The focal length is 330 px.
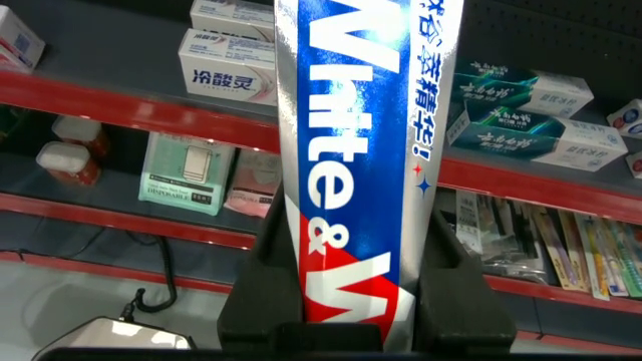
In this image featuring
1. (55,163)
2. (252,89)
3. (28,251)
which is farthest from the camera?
(28,251)

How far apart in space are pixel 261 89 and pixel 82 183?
58.8 centimetres

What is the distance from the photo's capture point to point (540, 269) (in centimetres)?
80.4

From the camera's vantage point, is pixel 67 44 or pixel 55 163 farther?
pixel 55 163

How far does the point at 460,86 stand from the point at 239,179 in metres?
0.517

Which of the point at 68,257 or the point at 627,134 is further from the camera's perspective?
the point at 68,257

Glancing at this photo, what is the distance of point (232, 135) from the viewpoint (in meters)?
0.393

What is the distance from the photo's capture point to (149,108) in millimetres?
375

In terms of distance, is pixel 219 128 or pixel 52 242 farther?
pixel 52 242

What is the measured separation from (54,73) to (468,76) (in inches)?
19.64

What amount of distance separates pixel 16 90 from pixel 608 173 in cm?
75.0

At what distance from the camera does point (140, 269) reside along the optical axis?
1029 millimetres

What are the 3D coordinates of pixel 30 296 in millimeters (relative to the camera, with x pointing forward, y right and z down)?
(1046, -914, 354)

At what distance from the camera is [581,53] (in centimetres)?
58.5

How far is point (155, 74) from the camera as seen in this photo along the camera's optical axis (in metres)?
0.387

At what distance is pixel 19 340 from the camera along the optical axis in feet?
3.285

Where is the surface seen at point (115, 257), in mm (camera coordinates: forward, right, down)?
(1032, -635, 229)

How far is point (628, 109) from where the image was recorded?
483 millimetres

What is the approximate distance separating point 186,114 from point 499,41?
0.541 metres

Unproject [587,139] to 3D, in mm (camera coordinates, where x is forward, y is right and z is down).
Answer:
(398, 333, -56)

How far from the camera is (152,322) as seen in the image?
1.061m

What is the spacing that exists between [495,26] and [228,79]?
0.486 metres

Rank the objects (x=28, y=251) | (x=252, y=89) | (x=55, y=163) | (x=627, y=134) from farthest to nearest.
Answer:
1. (x=28, y=251)
2. (x=55, y=163)
3. (x=627, y=134)
4. (x=252, y=89)
